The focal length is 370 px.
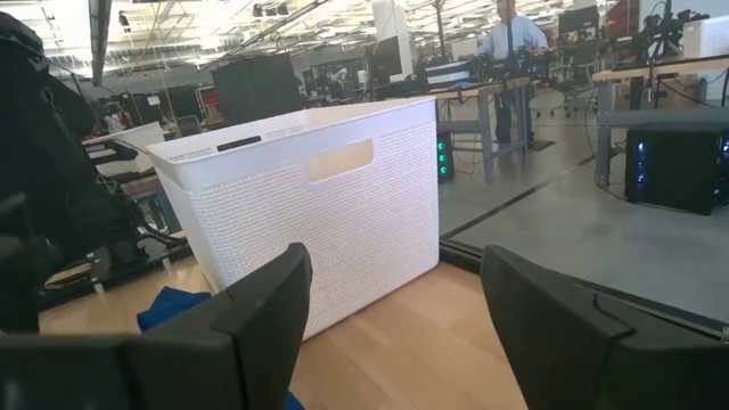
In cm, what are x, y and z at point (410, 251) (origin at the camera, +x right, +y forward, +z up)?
(5.6, 44.4, -5.9)

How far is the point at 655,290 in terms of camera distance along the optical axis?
62.09 inches

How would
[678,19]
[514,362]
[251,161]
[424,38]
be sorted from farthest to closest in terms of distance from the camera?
[424,38]
[678,19]
[251,161]
[514,362]

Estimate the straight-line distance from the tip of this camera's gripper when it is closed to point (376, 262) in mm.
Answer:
311

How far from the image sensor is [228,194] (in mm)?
302

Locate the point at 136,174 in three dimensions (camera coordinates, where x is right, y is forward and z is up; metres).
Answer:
(-1.175, 1.880, 0.141)

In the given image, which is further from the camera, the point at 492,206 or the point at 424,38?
the point at 424,38

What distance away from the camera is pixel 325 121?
60.9 cm

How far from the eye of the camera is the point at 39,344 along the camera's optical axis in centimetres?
3.2

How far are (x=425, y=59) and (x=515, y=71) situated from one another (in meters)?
0.957

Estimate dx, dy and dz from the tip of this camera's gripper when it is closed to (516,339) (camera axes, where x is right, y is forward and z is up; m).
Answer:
(0.026, -0.022, -0.015)

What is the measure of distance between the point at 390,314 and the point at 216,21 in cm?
505.2

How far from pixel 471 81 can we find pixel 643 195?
1.663 m

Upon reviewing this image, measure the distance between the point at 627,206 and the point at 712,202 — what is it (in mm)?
414

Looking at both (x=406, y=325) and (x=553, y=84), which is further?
(x=553, y=84)

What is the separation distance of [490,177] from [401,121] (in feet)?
10.694

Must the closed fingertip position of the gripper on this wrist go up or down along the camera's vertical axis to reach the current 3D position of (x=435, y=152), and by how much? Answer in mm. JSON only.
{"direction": "up", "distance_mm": 77}

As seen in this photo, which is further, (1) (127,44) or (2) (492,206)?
(1) (127,44)

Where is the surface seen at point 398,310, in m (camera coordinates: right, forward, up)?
(0.038, 0.411, -0.121)

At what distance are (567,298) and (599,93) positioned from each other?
3.244 m

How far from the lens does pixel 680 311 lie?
1.429 metres

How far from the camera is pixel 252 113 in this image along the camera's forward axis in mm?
4529

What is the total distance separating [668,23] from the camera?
2.519m

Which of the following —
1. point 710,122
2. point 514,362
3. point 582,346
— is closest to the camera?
point 582,346

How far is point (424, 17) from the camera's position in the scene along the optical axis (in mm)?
3946

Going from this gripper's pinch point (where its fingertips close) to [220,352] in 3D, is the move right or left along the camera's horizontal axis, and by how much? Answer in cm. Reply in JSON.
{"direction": "left", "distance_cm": 3.1}

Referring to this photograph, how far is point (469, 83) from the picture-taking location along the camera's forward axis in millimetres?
3314
